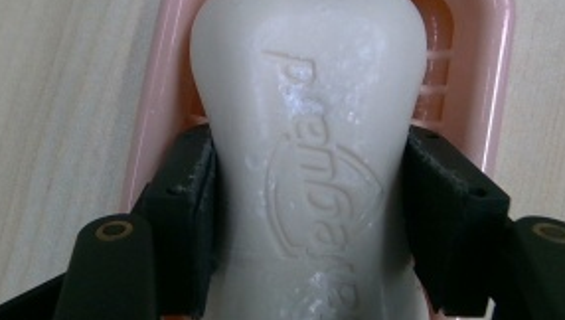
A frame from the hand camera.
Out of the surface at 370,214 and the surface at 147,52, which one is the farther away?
the surface at 147,52
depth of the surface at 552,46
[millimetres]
roughly 136 millimetres
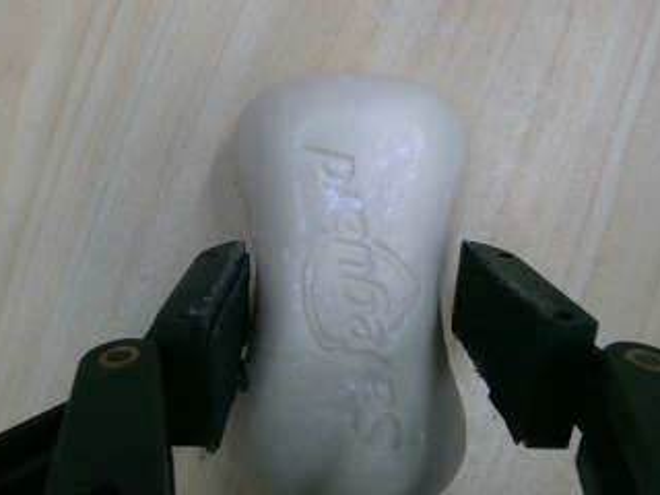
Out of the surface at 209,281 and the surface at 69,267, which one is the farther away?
the surface at 69,267
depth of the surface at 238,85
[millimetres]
roughly 117 millimetres
